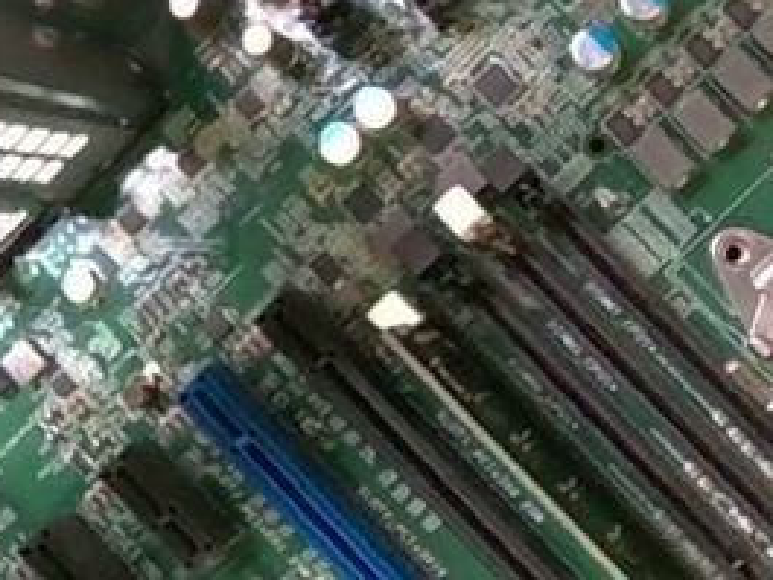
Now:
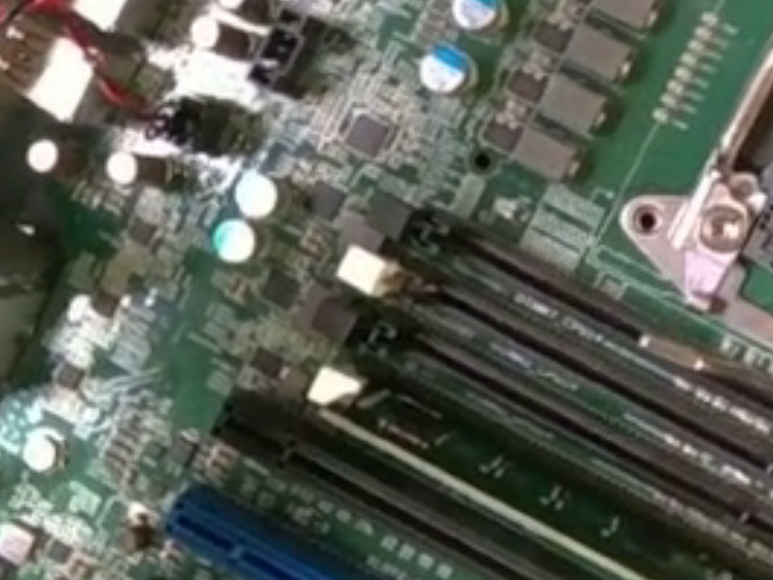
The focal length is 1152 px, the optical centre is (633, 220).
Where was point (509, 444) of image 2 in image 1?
[537, 422]
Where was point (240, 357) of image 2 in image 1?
[302, 255]
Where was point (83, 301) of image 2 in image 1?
[168, 153]
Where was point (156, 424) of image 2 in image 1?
[199, 293]
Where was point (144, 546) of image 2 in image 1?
[148, 406]
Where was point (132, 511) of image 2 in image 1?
[148, 369]
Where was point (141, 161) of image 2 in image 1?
[275, 39]
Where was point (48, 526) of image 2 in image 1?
[61, 356]
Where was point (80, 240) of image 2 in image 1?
[187, 95]
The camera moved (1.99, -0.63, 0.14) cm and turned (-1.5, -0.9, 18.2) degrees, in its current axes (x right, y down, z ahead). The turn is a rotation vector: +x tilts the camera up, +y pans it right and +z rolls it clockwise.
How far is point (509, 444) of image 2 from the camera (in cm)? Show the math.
Match in image 1: (537, 422)
Lens distortion: small
With the camera's turn undone = (537, 422) rotated by (1.5, 0.9, -18.2) degrees = (618, 408)
Shift in x = 618 - 509 = 109 px
Pixels from centre = 618 - 633 = -15 px
Depth = (focal length * move right - pixels from centre * move ahead) / shift = (1152 * 1.99 - (-15) * 0.14) / 109 = (2292.48 - (-2.1)) / 109 = 2294.58 / 109 = 21.1 cm
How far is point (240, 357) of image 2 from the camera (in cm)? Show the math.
Match in image 1: (302, 255)
Lens distortion: small
With the camera's turn undone = (302, 255) rotated by (1.5, 0.9, -18.2) degrees = (344, 323)
Shift in x = 344 - 240 = 104 px
Pixels from centre = 344 - 633 = -289 px
Depth = (focal length * move right - pixels from centre * move ahead) / shift = (1152 * 1.99 - (-289) * 0.14) / 104 = (2292.48 - (-40.46)) / 104 = 2332.94 / 104 = 22.4 cm
